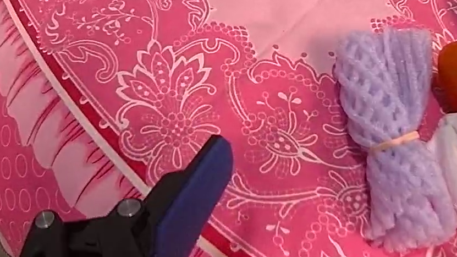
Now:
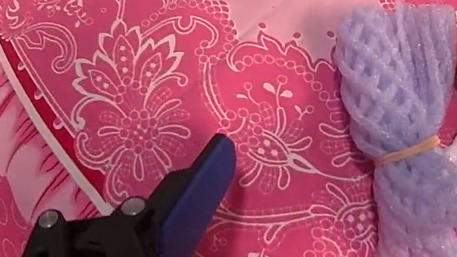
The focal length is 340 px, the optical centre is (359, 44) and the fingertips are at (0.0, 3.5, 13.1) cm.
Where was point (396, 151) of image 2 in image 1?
[384, 142]
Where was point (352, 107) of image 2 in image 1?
[349, 109]
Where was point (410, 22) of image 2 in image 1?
[395, 43]
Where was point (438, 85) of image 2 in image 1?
[416, 91]
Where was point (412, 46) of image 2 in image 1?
[396, 62]
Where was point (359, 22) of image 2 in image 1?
[354, 44]
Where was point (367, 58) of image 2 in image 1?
[360, 71]
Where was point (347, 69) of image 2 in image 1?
[344, 80]
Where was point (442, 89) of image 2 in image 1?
[420, 95]
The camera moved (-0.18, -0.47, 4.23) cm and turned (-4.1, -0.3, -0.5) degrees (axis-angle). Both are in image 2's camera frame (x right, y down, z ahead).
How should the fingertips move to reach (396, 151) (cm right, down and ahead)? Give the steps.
Match in image 1: (384, 142)
Lens distortion: small
Corrected for the turn = (384, 142) rotated by (4.1, 0.3, 0.5) degrees = (385, 116)
Parallax in y = 116 - 151 = -35 px
Pixels from centre = 116 - 44 = 72 px
Depth = (focal length * move down - pixels from centre * move ahead) / parallax = (340 * (-0.47) - 72 * 4.23) / (-35) = (-159.8 - 304.56) / (-35) = -464.36 / (-35) = 13.3 cm
Right of the camera ≈ 1.5 cm
Down from the camera ≈ 4.4 cm
Offset = (right, down, depth) - fingertips = (1.5, 4.4, 13.3) - (0.0, 3.5, 13.1) = (1.5, 0.9, 0.2) cm
Between the fingers? yes
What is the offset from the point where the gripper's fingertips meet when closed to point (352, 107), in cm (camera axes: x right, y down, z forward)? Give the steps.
Match in image 1: (349, 109)
Lens distortion: small
Corrected for the turn = (349, 109) rotated by (4.1, 0.3, 0.5) degrees = (350, 84)
Parallax in y = 84 - 107 = -23 px
Pixels from centre = 84 - 44 = 40 px
Depth = (focal length * move down - pixels from centre * move ahead) / parallax = (340 * (-0.47) - 40 * 4.23) / (-23) = (-159.8 - 169.2) / (-23) = -329 / (-23) = 14.3 cm
Right of the camera = (x - centre x) * depth / focal length = (352 - 359) * 14.3 / 340 = -0.3 cm
Down from the camera = (y - centre y) * depth / focal length = (107 - 44) * 14.3 / 340 = 2.6 cm
Offset = (right, down, depth) - fingertips = (-0.3, 2.6, 14.3) - (0.0, 3.5, 13.1) = (-0.3, -0.9, 1.2) cm
Between the fingers? maybe
